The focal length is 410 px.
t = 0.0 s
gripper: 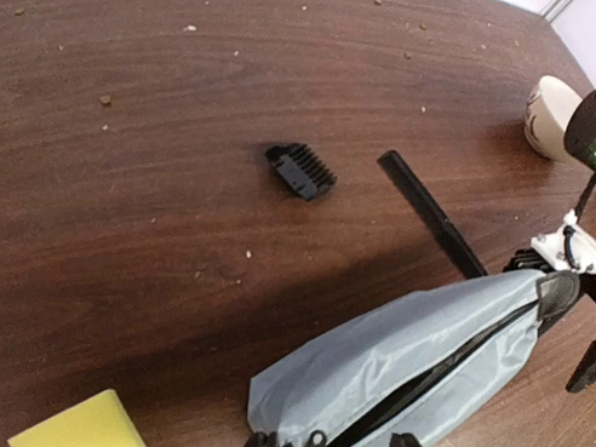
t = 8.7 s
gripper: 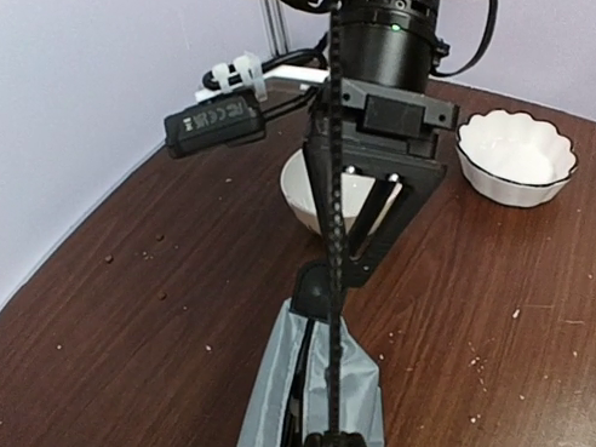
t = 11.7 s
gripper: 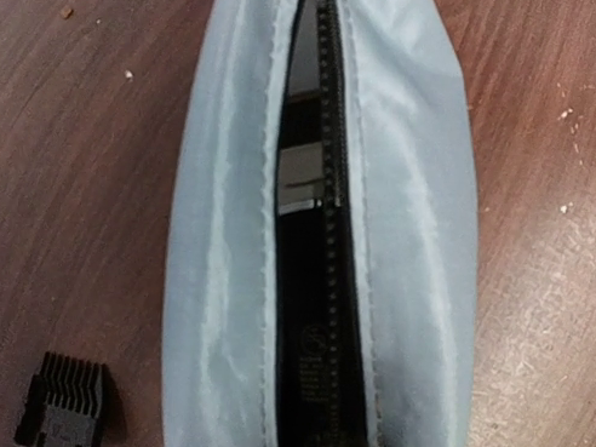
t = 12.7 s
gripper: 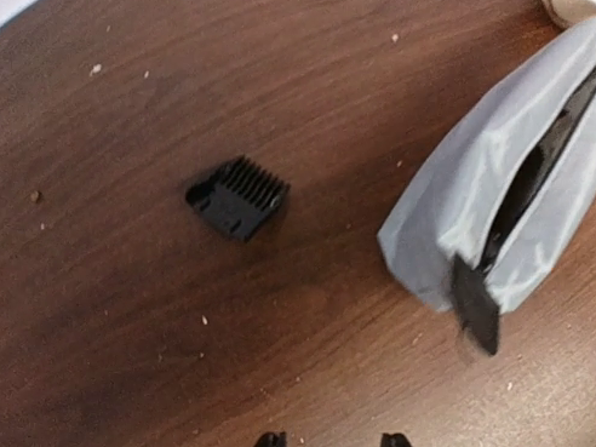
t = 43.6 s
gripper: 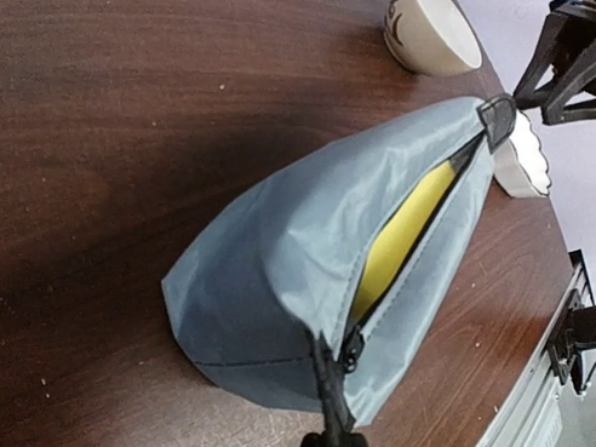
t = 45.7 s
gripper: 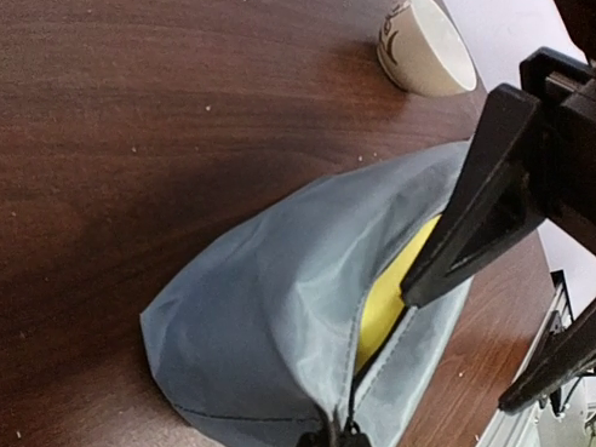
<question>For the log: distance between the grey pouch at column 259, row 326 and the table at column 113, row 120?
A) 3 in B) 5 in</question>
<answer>B</answer>
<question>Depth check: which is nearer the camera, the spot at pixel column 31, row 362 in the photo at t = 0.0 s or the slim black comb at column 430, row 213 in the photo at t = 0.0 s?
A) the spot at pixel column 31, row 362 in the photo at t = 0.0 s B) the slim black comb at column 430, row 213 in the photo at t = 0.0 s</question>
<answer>A</answer>
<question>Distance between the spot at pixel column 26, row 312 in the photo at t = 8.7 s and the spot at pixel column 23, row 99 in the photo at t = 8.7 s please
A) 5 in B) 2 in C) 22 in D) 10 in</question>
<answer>D</answer>
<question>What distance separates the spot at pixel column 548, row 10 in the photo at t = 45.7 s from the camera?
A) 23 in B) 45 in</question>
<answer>A</answer>
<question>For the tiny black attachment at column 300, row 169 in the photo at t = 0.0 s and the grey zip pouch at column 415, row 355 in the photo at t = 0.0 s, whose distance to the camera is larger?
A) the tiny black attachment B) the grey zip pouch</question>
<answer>A</answer>
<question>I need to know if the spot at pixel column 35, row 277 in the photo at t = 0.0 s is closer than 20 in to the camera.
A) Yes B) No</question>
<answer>A</answer>
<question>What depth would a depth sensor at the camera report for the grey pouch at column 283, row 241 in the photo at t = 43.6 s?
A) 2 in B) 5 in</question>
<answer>B</answer>
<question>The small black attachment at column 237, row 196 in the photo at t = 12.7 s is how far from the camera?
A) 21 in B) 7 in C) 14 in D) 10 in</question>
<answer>D</answer>
